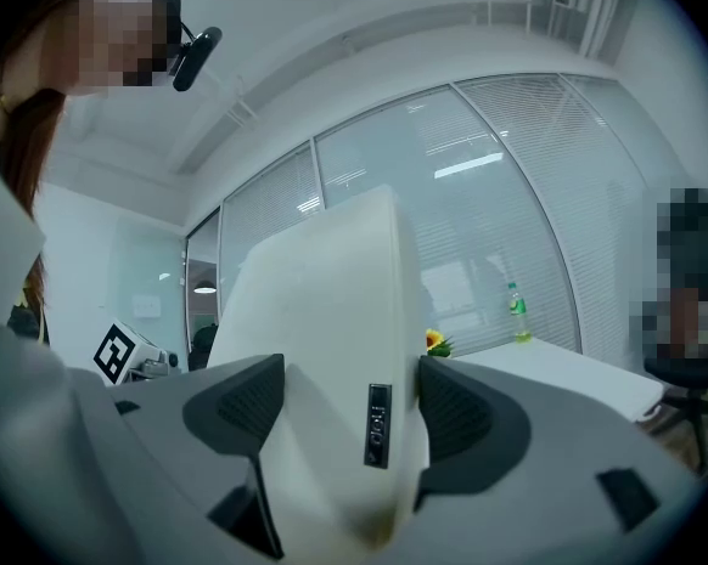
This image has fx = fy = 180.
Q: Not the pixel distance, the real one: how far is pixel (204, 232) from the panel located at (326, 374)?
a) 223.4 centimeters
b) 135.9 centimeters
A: a) 223.4 centimeters
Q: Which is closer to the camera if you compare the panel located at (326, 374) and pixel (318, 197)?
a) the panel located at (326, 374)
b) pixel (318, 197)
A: a) the panel located at (326, 374)
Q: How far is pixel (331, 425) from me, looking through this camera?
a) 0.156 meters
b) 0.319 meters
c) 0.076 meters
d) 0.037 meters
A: c) 0.076 meters
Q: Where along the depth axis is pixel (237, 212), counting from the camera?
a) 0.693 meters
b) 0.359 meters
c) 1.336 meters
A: c) 1.336 meters
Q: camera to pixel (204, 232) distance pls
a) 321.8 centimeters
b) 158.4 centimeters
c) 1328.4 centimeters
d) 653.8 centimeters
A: b) 158.4 centimeters
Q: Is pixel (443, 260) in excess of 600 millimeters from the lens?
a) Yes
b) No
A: a) Yes
